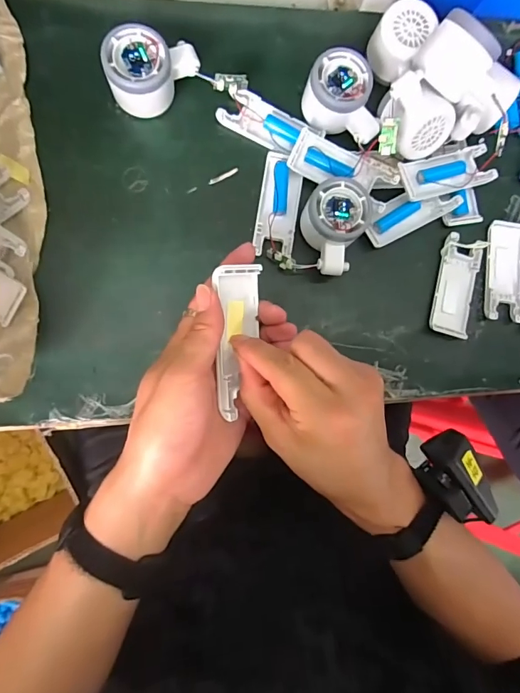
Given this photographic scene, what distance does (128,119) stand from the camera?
16.28 inches

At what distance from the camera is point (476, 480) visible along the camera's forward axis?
11.96 inches

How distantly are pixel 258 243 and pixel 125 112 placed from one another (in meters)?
0.182

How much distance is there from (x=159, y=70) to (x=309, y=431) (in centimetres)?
33.5

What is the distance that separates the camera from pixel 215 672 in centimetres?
28.1

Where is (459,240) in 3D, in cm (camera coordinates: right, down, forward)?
(20.9, -11.1, 44.0)

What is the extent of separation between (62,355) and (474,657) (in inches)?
15.88

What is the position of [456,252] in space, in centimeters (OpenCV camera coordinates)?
(20.4, -9.8, 43.8)

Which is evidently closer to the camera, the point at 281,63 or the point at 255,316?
the point at 255,316

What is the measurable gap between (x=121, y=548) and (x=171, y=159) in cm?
34.2

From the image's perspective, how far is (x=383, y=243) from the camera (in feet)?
1.391

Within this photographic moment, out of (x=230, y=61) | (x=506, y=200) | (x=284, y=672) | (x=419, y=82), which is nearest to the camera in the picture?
(x=284, y=672)

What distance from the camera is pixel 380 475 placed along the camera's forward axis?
0.945 feet

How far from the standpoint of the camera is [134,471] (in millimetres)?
248

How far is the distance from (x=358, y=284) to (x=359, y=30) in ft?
0.893

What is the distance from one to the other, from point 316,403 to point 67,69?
401 mm

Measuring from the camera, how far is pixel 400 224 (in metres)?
0.427

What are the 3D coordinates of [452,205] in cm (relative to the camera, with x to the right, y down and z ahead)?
(19.8, -14.4, 43.1)

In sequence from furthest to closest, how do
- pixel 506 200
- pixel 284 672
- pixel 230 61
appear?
1. pixel 506 200
2. pixel 230 61
3. pixel 284 672

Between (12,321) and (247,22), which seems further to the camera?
(247,22)

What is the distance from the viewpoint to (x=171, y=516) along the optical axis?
0.269 meters

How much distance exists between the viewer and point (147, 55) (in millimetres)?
368
